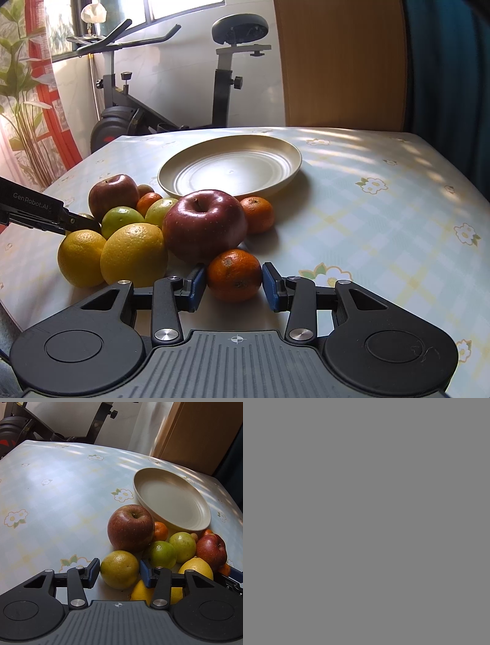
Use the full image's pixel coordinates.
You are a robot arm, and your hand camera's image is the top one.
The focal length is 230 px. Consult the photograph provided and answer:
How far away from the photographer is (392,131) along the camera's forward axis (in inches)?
17.14

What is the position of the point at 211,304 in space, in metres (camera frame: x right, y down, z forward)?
(-0.018, 0.069, 0.166)

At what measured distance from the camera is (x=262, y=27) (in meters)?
0.59

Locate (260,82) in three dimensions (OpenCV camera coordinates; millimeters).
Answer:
(121, -647, 986)

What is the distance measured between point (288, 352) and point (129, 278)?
138 mm

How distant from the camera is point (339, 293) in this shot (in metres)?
0.08

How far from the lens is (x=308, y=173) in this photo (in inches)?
11.97

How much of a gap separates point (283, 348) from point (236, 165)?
1.004 feet

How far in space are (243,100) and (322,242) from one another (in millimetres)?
1053

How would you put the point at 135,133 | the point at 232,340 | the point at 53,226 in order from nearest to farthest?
the point at 232,340
the point at 53,226
the point at 135,133

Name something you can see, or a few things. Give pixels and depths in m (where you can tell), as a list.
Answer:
- wooden panel (340, 61): 0.393 m
- dark blue curtain (447, 77)
- plant (18, 92)
- small tangerine (234, 274): 0.129 m
- empty cream plate (230, 171): 0.326 m
- exercise bike (221, 96): 0.814 m

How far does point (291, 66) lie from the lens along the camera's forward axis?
0.43 m

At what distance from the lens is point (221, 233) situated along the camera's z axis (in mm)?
164

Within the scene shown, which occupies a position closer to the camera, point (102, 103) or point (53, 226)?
point (53, 226)

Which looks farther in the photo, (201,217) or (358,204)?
(358,204)

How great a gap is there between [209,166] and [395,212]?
270 mm

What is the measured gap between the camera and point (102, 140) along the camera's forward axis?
3.415 feet

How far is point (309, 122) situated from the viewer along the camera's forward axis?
511 mm
